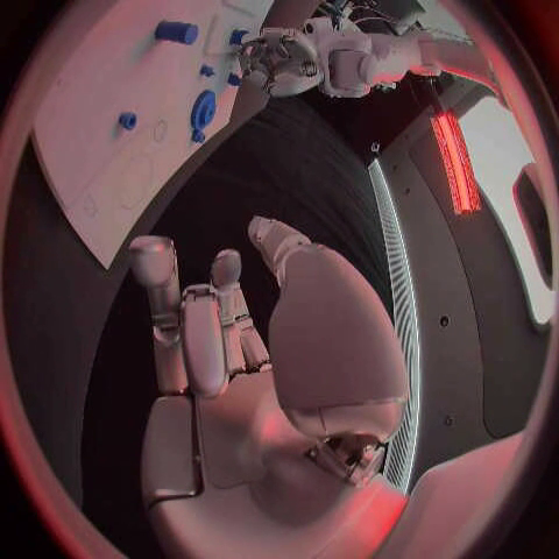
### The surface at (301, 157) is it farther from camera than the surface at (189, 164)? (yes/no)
yes

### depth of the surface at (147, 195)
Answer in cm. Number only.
17.3

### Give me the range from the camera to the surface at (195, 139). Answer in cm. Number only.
21.2

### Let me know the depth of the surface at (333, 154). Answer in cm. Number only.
163.0

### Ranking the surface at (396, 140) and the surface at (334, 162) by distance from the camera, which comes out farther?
surface at (396, 140)

